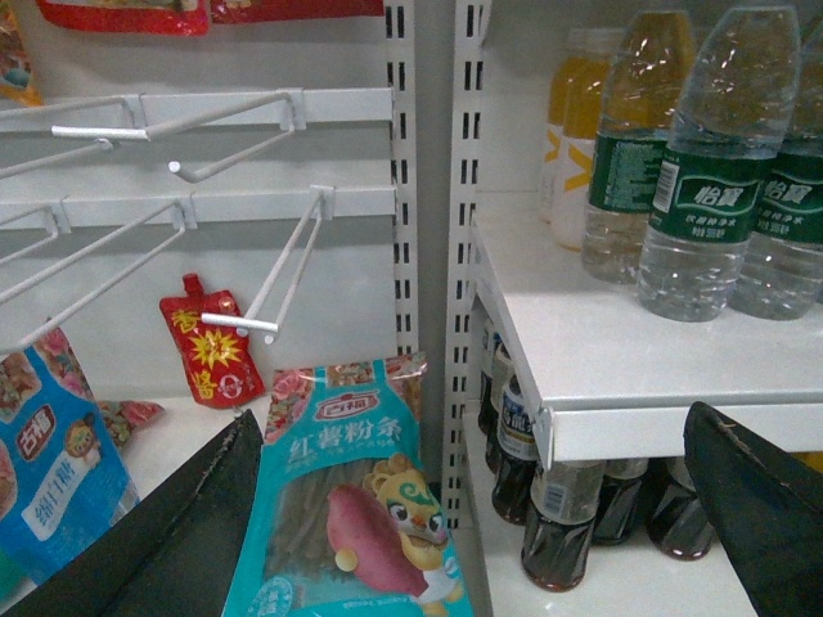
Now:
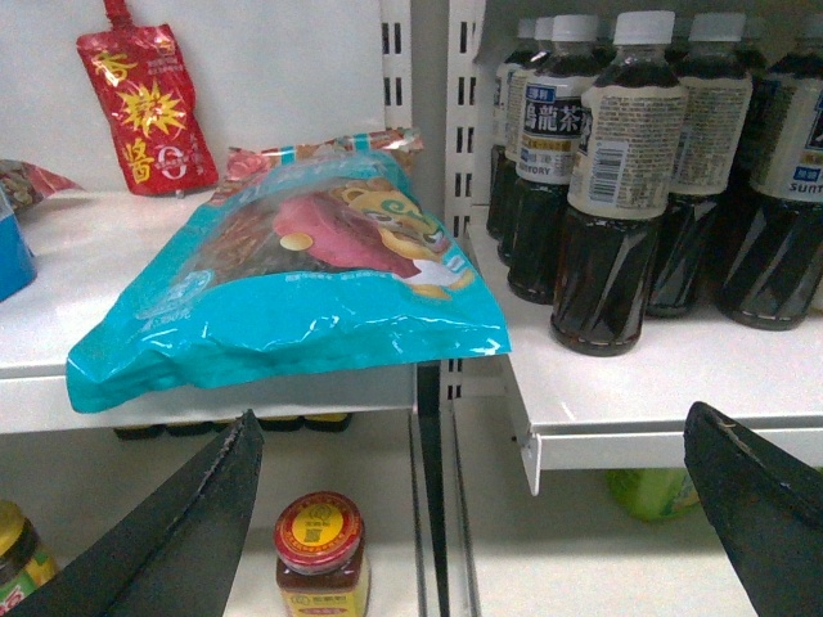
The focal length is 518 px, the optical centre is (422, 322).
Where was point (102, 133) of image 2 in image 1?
[175, 360]
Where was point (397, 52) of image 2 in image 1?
[407, 296]
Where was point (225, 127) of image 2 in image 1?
[271, 353]
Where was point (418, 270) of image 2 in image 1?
[426, 584]
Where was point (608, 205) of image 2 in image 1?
[556, 515]
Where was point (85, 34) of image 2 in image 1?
[166, 297]
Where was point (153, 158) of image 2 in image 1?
[216, 384]
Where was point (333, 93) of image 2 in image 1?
[356, 327]
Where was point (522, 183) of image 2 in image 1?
[502, 447]
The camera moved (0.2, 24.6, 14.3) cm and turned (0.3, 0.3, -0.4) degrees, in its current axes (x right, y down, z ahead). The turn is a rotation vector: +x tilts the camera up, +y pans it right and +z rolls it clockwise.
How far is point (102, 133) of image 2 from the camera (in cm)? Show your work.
Same point in image 1: (175, 360)
Lens distortion: small
With the camera's turn undone = (175, 360) rotated by (-0.3, -0.3, 0.4) degrees = (171, 361)
Parallax in y = 361 - 133 = 228 px
Pixels from centre = 361 - 322 = 39 px
Depth = (focal length * move down - pixels from centre * move ahead) / parallax = (518 * 24.6 - 39 * 14.3) / 228 = (12742.8 - 557.7) / 228 = 12185.1 / 228 = 53.4 cm
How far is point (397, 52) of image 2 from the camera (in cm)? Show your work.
Same point in image 1: (407, 296)
Lens distortion: small
With the camera's turn undone = (407, 296) rotated by (-0.3, -0.3, 0.4) degrees = (404, 299)
Parallax in y = 299 - 52 = 247 px
Pixels from centre = 299 - 322 = -23 px
Depth = (focal length * move down - pixels from centre * move ahead) / parallax = (518 * 24.6 - (-23) * 14.3) / 247 = (12742.8 - (-328.9)) / 247 = 13071.7 / 247 = 52.9 cm
